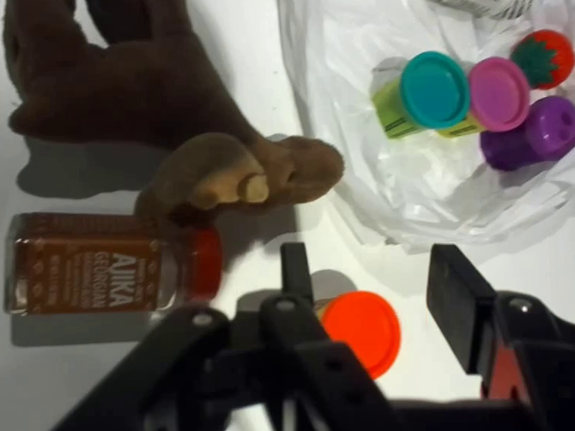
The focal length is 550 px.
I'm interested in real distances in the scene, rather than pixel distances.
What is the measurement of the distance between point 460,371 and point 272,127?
22.3 centimetres

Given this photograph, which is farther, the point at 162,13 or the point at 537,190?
the point at 537,190

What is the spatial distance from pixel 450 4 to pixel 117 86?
0.272 meters

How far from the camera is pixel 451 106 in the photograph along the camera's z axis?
362mm

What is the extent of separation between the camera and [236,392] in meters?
0.118

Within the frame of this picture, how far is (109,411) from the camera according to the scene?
91 millimetres

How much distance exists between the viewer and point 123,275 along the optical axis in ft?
0.912

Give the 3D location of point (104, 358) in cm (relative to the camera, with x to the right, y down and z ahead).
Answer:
(-10.5, 8.2, 31.5)

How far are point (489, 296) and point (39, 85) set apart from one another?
0.229 m

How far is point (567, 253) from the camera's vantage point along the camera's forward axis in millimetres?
464

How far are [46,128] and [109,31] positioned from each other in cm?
8.7

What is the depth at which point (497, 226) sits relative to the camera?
0.358 meters

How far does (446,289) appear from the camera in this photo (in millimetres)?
158

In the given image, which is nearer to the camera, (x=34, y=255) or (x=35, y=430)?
(x=34, y=255)

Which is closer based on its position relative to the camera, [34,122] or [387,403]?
[387,403]

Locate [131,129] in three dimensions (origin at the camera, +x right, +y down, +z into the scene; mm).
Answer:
(-81, -45, 284)

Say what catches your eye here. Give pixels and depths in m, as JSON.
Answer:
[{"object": "orange-lidded tub", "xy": [366, 335], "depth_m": 0.322}]

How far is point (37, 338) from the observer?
0.997 feet
